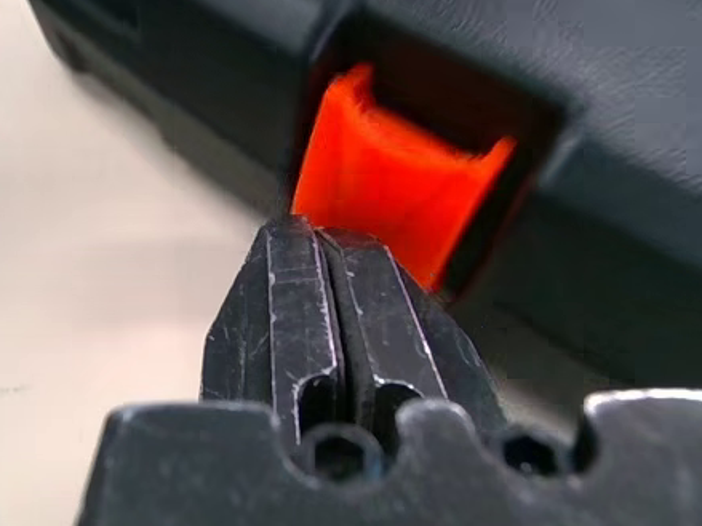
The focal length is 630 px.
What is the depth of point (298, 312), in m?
0.07
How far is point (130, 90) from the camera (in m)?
0.17
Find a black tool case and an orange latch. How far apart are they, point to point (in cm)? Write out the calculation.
Black tool case: at (573, 0), depth: about 10.3 cm
Orange latch: at (381, 178), depth: about 10.4 cm
Gap across the image: about 4.3 cm
Depth gap = 10.4 - 10.3 = 0.1 cm
Straight-line distance = sqrt(gap across the image^2 + depth gap^2) = sqrt(4.3^2 + 0.1^2) = 4.3 cm
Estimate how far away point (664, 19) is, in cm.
10.1
